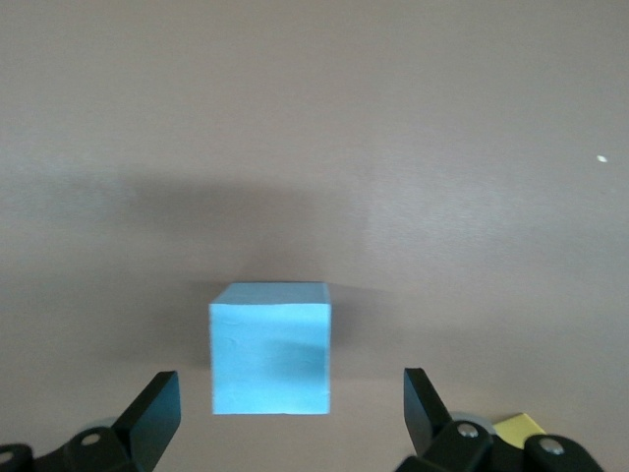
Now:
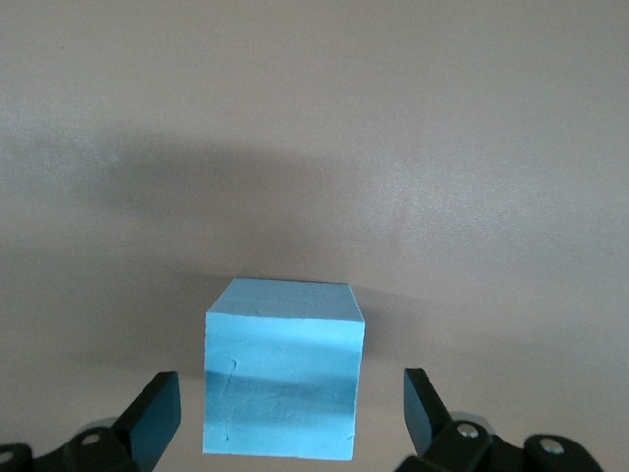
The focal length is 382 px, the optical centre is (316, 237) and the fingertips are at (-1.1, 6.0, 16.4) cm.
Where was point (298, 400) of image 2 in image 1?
[283, 368]
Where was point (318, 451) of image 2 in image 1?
[301, 407]
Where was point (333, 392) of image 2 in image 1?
[309, 360]
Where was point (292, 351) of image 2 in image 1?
[277, 330]
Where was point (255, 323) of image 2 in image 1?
[247, 310]
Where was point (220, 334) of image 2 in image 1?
[221, 320]
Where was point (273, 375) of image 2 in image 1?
[263, 349]
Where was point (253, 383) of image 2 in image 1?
[248, 357]
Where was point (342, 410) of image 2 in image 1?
[317, 373]
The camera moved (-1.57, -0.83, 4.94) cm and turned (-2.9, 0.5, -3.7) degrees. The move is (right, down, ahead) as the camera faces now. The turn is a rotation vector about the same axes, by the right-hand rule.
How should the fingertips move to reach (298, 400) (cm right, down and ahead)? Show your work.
In image 1: (283, 368)
Lens distortion: small
With the camera's turn undone = (283, 368) rotated by (2.9, -0.5, 3.7) degrees = (273, 344)
Parallax in y = 344 − 400 = -56 px
Pixels from centre = 344 − 237 = 107 px
Depth = (focal length × move down − pixels from centre × move ahead) ÷ parallax = (382 × (-0.83) − 107 × 4.94) ÷ (-56) = (-317.06 − 528.58) ÷ (-56) = -845.64 ÷ (-56) = 15.1 cm
Right of the camera = (x − centre x) × depth ÷ focal length = (298 − 316) × 15.1 ÷ 382 = -0.7 cm
Down from the camera = (y − centre y) × depth ÷ focal length = (400 − 237) × 15.1 ÷ 382 = 6.4 cm
Offset = (right, down, depth) − fingertips = (-0.7, 6.4, 15.1) − (-1.1, 6.0, 16.4) = (0.4, 0.4, -1.3) cm
If I closed now, would that point be between the fingertips? yes
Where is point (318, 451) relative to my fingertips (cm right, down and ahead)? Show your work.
In image 1: (301, 407)
Lens distortion: small
With the camera's turn undone = (301, 407) rotated by (2.9, -0.5, 3.7) degrees = (288, 383)
Parallax in y = 383 − 451 = -68 px
Pixels from centre = 383 − 237 = 146 px
Depth = (focal length × move down − pixels from centre × move ahead) ÷ parallax = (382 × (-0.83) − 146 × 4.94) ÷ (-68) = (-317.06 − 721.24) ÷ (-68) = -1038.3 ÷ (-68) = 15.3 cm
Right of the camera = (x − centre x) × depth ÷ focal length = (318 − 316) × 15.3 ÷ 382 = 0.1 cm
Down from the camera = (y − centre y) × depth ÷ focal length = (451 − 237) × 15.3 ÷ 382 = 8.6 cm
Offset = (right, down, depth) − fingertips = (0.1, 8.6, 15.3) − (-1.1, 6.0, 16.4) = (1.2, 2.6, -1.1) cm
If I closed now, would that point be between the fingertips? no
